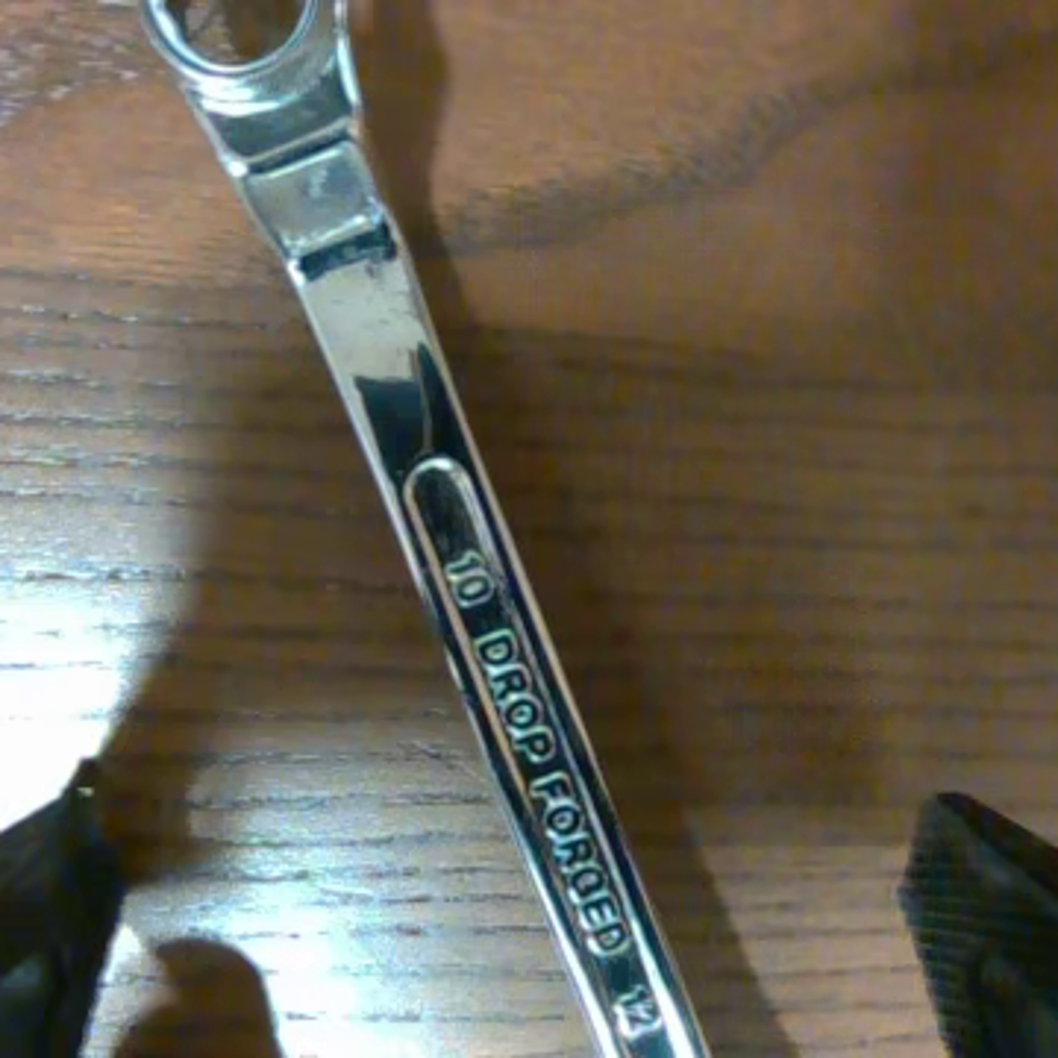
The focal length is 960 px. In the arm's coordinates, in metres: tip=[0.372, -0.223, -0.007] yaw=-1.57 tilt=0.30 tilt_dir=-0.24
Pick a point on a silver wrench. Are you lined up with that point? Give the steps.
Silver wrench: pixel (274, 104)
Spot straight below the gripper: (500, 853)
Gap right in the picture ~ -0.020 m
Gap up in the picture ~ 0.071 m
Picture right, in the arm's axes = (cos(yaw), sin(yaw)) = (cos(-1.57), sin(-1.57)) = (0.001, -1.000)
Picture up, in the arm's axes = (-sin(yaw), cos(yaw)) = (1.000, 0.001)
Move = gap right * picture right + gap up * picture up = -0.020 * (0.001, -1.000) + 0.071 * (1.000, 0.001) = (0.071, 0.020) m
Target = tip + move = (0.372, -0.223) + (0.071, 0.020) = (0.443, -0.203) m
Distance to move = sqrt(0.071**2 + 0.020**2) = 0.074 m
Lined up (within 0.02 m)? 0.074 >= 0.02, so no
